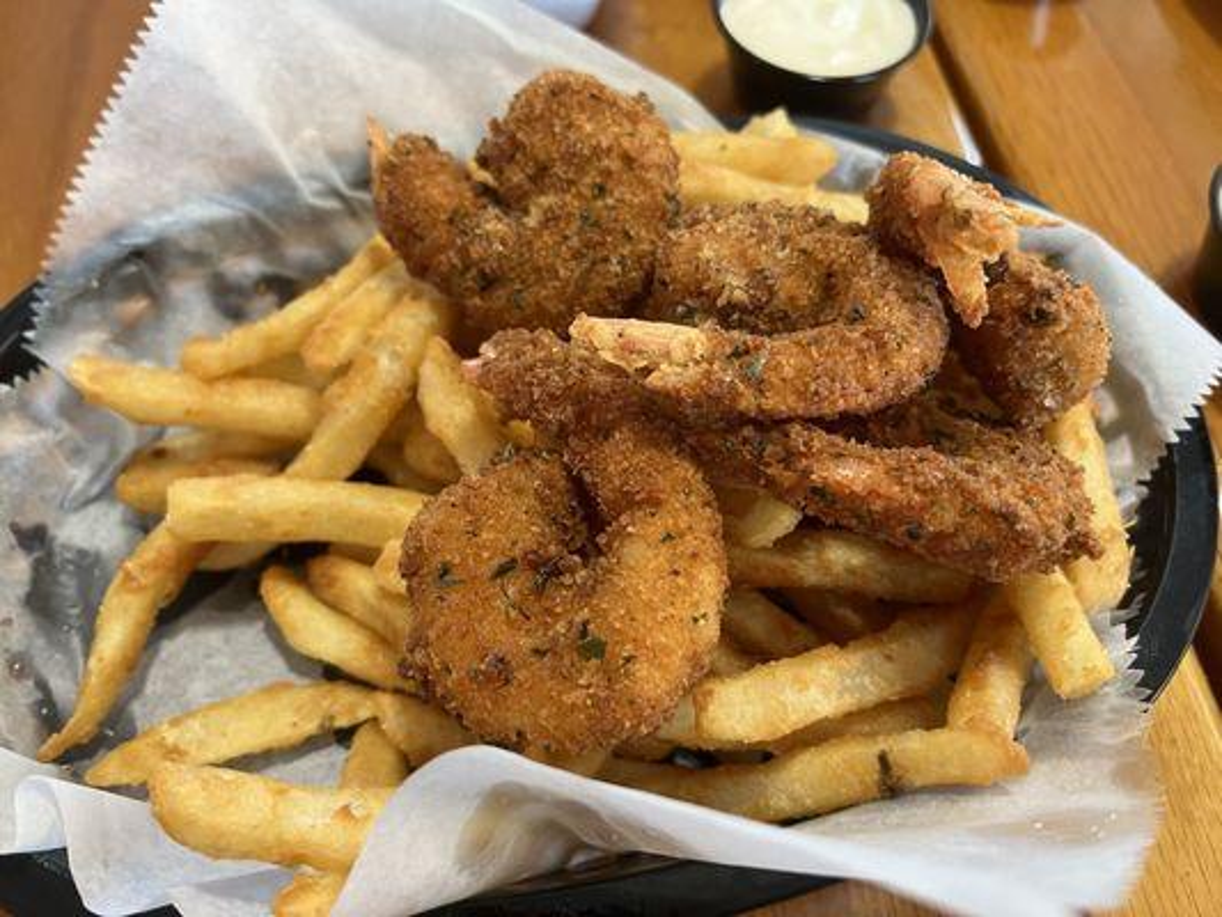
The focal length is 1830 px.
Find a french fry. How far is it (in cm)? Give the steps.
Location: (833, 771)
Edges: (599, 776), (1025, 757)
Apparent size = √((1025 - 599)² + (776 - 757)²) = 426 px
Actual size ≈ 9.0 cm
Distance from the camera = focal length · actual size / apparent size = 1830 · 9.0 / 426 = 38.7 cm
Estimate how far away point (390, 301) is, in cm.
46.9
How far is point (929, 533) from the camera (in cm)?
38.2
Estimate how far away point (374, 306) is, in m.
0.466
